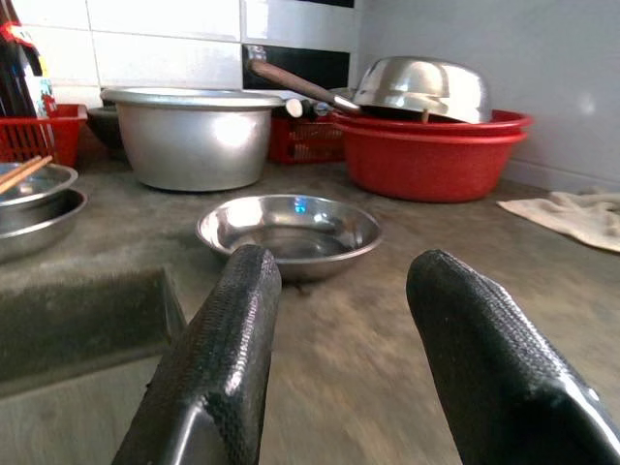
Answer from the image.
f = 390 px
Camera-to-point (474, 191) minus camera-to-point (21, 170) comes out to 161 mm.
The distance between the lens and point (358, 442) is 181 mm.
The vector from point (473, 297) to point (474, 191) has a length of 505 mm.
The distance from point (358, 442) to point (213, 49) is 833 mm.
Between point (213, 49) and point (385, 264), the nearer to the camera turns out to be point (385, 264).
